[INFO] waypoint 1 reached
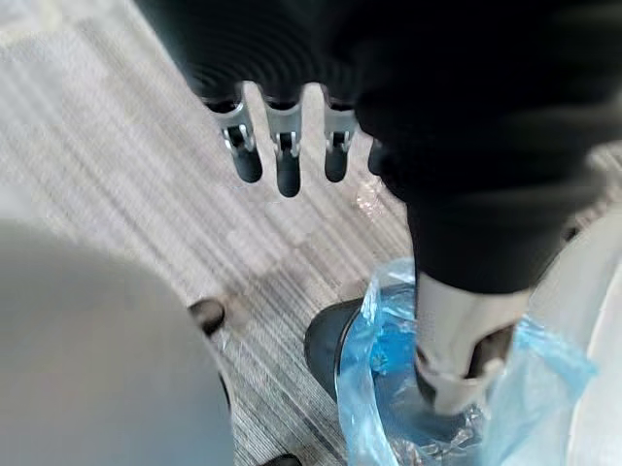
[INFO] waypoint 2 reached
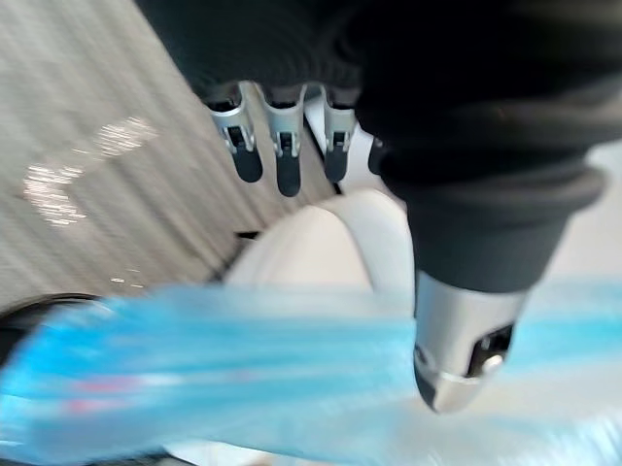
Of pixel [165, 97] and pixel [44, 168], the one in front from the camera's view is pixel [44, 168].
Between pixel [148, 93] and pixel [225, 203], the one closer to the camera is pixel [148, 93].
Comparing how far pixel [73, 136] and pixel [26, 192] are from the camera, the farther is pixel [73, 136].
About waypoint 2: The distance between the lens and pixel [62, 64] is 0.654 m.
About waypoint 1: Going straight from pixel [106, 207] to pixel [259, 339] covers 0.369 m.
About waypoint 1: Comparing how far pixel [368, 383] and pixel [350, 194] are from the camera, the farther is pixel [350, 194].
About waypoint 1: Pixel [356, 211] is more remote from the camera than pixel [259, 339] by 0.115 m.
